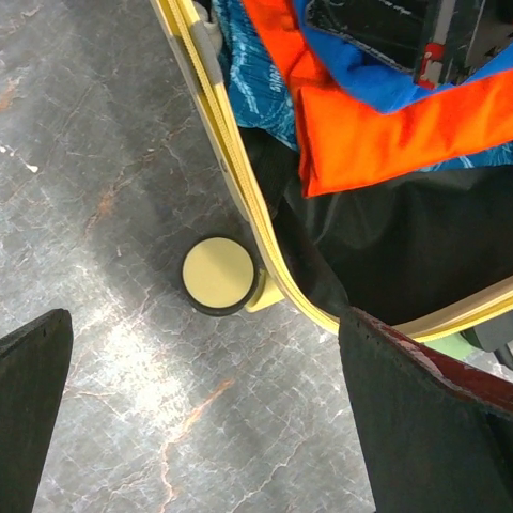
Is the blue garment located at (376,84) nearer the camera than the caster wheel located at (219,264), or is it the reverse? The blue garment
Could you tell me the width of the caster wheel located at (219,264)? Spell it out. Five centimetres
